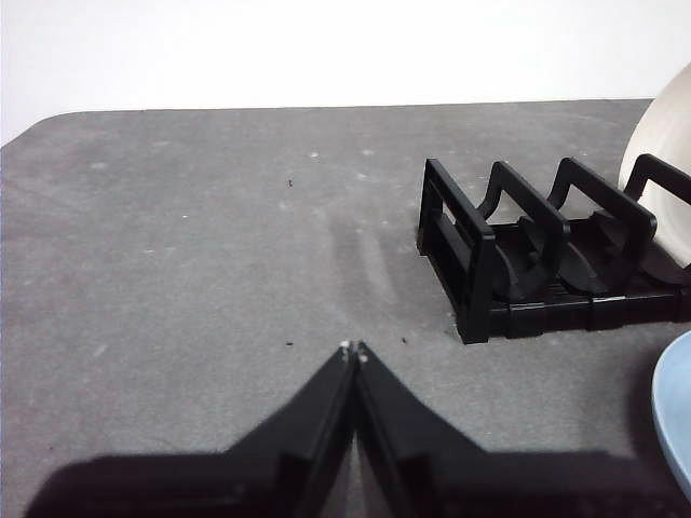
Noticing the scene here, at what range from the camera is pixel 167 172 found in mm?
530

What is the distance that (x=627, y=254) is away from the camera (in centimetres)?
31.2

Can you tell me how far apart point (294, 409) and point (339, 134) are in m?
0.580

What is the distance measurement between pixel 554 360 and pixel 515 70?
23.32 inches

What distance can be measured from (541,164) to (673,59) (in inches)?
16.12

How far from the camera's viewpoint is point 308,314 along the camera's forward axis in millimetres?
330

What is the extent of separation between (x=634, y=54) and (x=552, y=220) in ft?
2.100

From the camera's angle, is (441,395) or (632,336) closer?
(441,395)

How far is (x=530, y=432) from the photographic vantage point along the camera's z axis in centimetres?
25.4

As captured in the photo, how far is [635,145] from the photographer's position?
41.0cm

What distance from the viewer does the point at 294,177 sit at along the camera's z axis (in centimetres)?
52.3

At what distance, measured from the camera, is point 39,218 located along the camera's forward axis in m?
0.439

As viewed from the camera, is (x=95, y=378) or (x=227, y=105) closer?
(x=95, y=378)

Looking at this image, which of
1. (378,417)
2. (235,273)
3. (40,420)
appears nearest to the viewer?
(378,417)

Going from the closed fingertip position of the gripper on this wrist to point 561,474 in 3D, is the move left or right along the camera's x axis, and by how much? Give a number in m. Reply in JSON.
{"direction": "right", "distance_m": 0.023}

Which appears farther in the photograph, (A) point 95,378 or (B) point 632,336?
(B) point 632,336

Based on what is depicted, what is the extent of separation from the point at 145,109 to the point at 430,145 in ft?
1.396

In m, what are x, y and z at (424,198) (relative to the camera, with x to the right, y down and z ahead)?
(0.055, -0.048, 0.379)

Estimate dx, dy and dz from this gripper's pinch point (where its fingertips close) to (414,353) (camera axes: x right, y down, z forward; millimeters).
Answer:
(37, 31, 168)

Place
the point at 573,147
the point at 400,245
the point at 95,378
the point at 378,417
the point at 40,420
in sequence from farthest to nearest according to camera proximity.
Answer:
the point at 573,147
the point at 400,245
the point at 95,378
the point at 40,420
the point at 378,417

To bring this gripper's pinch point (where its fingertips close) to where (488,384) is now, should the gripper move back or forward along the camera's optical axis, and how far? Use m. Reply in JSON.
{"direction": "forward", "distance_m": 0.147}

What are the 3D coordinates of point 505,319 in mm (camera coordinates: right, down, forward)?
(95, 38, 307)

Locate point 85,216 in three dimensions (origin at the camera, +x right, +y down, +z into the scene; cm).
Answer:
(-24.1, -3.9, 44.3)

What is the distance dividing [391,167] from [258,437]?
48.9 cm

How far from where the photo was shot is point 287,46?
0.704m

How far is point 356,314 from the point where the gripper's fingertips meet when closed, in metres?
0.199

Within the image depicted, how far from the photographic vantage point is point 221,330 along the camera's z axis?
31.4 centimetres
